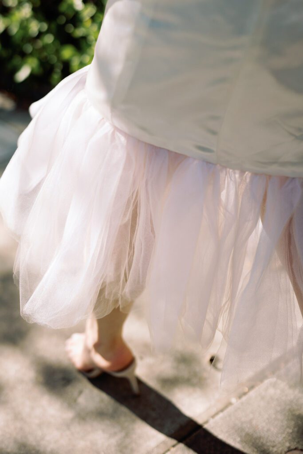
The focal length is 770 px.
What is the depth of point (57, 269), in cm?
165.8
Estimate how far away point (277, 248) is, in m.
1.616
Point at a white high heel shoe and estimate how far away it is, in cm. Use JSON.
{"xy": [119, 375], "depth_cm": 194.3}
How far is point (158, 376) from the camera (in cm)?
200.7
